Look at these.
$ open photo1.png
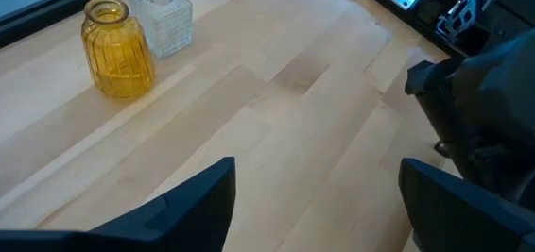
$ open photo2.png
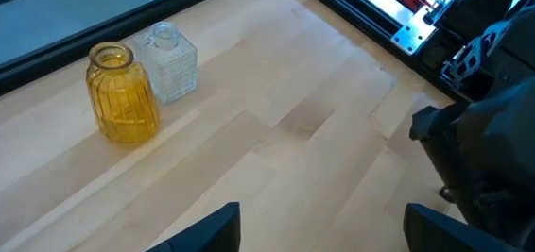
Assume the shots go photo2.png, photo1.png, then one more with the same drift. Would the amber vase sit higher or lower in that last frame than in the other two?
higher
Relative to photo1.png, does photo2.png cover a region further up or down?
up
